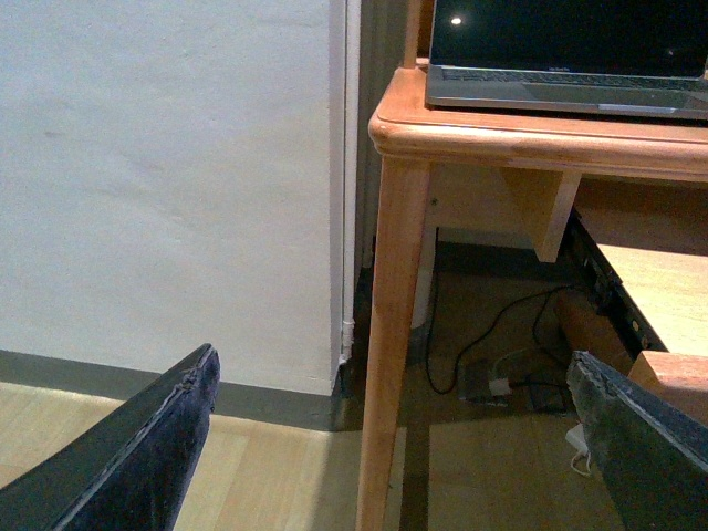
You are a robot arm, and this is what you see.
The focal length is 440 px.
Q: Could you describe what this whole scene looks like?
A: A laptop sits open on a wooden desk with an open drawer on the right, next to a pale wall. Cables and a few adapters lie on the floor under the desk. Two dark gripper fingers reach in from the lower corners of the view.
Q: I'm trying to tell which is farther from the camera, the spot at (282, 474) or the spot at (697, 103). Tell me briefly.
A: The spot at (282, 474) is the farther one.
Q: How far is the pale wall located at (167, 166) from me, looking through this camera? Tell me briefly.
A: Its depth is about 0.689 m.
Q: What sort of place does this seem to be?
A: It looks like an indoor room with a wooden desk beside a pale wall.
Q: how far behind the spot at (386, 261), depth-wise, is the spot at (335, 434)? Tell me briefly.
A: Something like 0.621 m.
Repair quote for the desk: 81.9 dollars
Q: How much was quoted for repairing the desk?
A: The repair quote was 81.9 dollars.
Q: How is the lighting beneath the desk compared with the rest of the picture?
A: Dimmer and more shadowed
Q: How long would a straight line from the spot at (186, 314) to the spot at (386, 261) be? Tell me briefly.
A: That's roughly 0.596 m.
